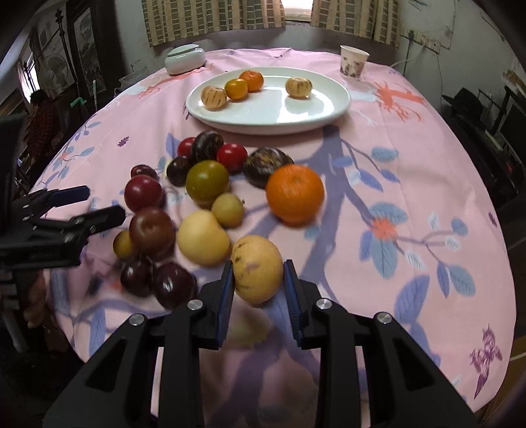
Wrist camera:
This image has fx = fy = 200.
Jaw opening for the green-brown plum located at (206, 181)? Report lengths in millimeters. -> 39mm
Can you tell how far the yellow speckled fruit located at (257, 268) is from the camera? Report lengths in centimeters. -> 10.1cm
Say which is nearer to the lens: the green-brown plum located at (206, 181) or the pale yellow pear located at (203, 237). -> the pale yellow pear
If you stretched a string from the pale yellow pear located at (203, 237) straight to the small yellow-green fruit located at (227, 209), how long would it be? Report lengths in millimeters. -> 30mm
